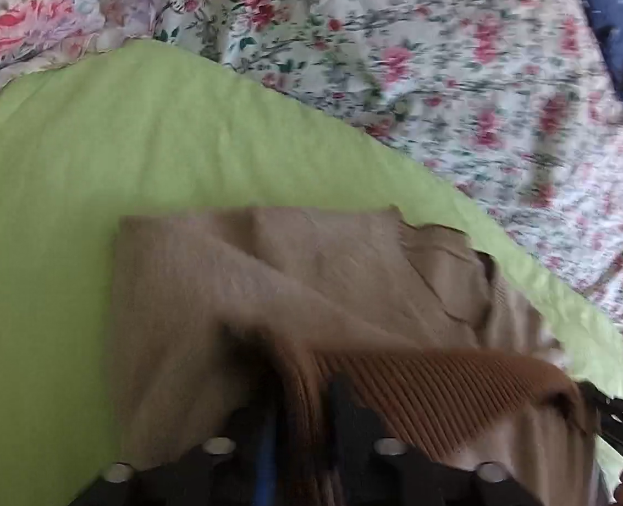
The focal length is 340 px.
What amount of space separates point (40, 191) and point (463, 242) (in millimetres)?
316

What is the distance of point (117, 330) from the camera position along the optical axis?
11.9cm

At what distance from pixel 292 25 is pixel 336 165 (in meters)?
0.147

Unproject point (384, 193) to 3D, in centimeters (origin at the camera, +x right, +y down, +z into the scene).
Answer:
(6.4, -5.3, 29.7)

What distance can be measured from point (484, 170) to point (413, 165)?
0.109 metres

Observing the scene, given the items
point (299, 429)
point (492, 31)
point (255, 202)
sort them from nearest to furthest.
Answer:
1. point (299, 429)
2. point (255, 202)
3. point (492, 31)

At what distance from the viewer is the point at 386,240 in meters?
0.237

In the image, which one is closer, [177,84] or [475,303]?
[177,84]

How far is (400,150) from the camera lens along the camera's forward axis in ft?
1.239

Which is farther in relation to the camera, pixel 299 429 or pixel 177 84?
pixel 177 84

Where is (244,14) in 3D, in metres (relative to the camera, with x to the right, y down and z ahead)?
(-0.060, -0.228, 0.261)

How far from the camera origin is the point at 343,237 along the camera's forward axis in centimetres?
21.3

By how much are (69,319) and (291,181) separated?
17.2 centimetres

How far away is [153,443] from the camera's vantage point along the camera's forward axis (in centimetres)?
9.5

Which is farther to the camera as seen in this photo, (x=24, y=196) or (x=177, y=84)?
(x=177, y=84)

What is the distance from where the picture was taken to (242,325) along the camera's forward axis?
0.128 m

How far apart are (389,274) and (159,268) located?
5.81 inches

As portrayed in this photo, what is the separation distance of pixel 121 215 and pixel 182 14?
246mm

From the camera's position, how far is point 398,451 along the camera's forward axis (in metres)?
0.072

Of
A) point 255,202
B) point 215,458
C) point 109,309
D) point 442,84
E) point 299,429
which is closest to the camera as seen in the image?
point 215,458

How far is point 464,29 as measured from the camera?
0.258 meters

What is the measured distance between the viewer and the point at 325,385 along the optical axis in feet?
0.357

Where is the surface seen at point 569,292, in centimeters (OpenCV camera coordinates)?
(50.1, 6.0, 51.7)
